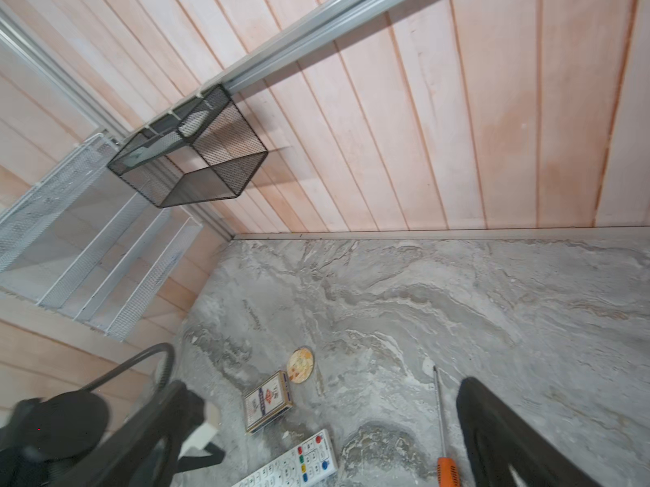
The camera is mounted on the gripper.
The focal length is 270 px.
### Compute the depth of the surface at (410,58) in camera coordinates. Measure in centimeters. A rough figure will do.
34 cm.

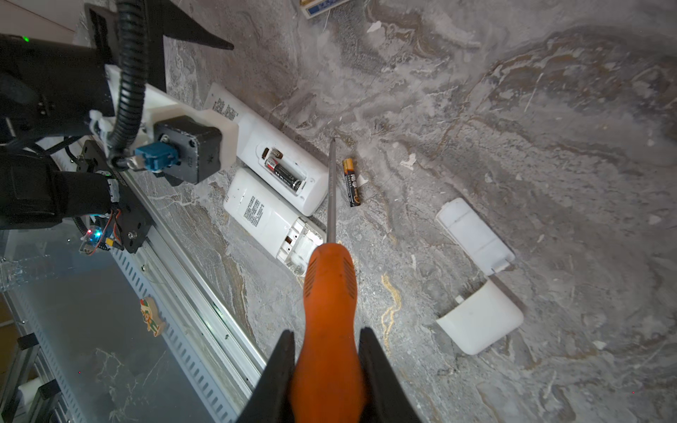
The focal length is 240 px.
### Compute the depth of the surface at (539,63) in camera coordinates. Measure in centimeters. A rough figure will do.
17 cm.

